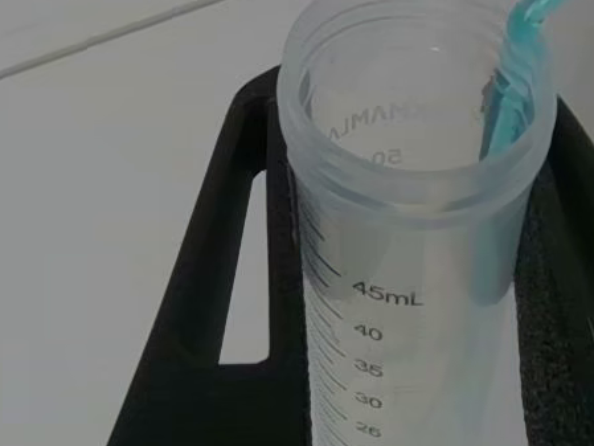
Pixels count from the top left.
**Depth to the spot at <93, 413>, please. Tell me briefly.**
About 35.8 cm from the camera.

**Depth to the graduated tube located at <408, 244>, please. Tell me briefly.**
About 10.2 cm from the camera.

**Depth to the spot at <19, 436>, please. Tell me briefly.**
About 36.2 cm from the camera.

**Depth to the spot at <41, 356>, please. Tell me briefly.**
About 37.0 cm from the camera.

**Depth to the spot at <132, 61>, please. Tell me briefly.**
About 40.1 cm from the camera.

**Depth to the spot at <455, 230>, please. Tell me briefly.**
About 10.0 cm from the camera.

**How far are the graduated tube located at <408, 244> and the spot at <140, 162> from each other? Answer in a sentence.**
I get 29.7 cm.

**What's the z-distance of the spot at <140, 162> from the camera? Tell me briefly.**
About 38.5 cm from the camera.

